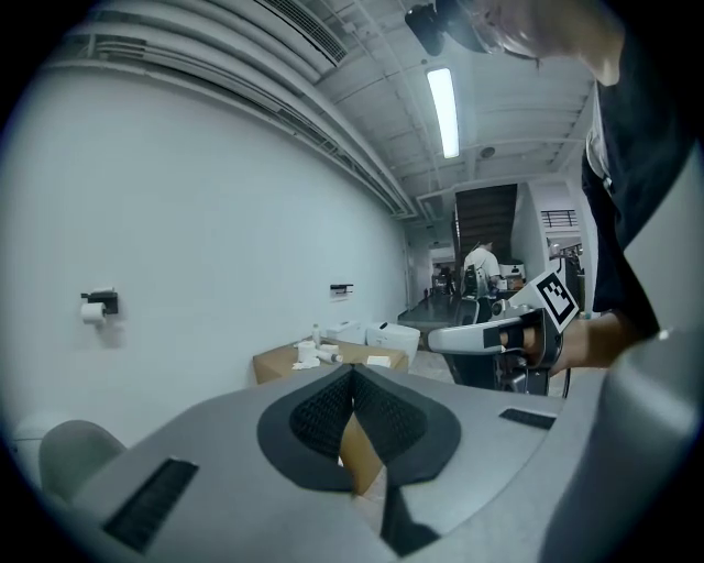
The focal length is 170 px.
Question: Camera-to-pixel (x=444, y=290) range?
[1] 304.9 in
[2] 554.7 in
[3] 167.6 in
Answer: 3

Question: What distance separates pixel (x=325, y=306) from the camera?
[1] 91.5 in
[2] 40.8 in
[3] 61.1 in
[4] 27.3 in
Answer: 3

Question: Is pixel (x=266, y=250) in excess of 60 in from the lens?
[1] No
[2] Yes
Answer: 1

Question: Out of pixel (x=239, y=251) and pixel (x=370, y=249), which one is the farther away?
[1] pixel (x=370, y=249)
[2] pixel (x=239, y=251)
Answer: 1

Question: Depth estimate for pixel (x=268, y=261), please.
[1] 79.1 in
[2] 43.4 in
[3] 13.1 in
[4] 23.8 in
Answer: 2

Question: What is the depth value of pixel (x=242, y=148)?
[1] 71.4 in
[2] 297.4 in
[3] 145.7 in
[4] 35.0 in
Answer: 4

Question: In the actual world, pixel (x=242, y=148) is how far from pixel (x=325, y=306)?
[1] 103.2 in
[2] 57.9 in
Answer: 2

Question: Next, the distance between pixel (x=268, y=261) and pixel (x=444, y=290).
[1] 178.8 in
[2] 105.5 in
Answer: 1

